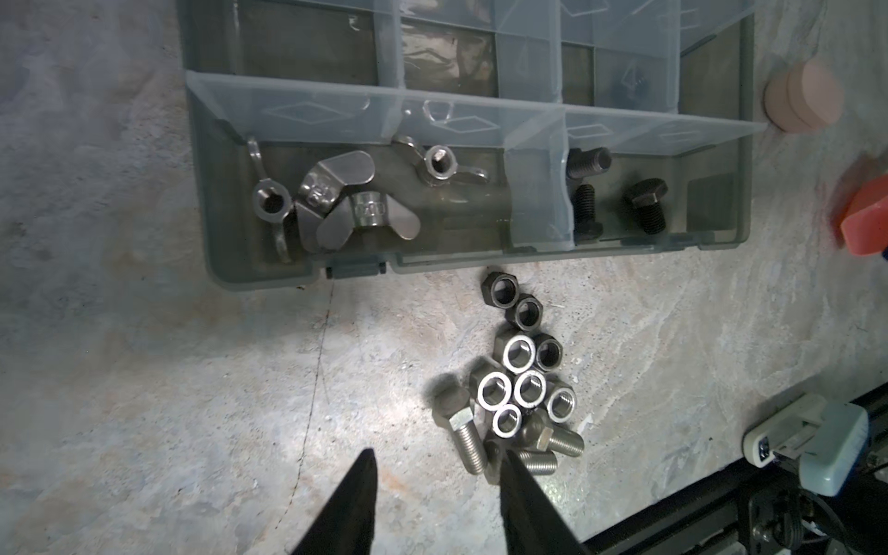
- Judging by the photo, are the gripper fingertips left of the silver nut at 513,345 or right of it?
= left
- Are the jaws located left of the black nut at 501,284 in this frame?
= yep
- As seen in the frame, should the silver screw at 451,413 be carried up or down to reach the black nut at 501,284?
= up
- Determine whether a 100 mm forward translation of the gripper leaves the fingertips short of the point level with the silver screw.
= nope
